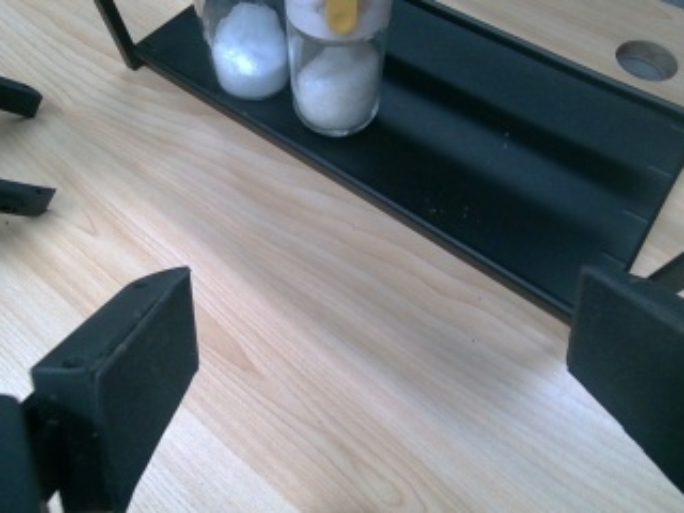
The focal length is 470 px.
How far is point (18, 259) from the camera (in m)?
0.297
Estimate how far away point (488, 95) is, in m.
0.348
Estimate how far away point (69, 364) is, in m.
0.063
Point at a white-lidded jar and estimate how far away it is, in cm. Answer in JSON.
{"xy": [336, 26], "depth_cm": 23.0}
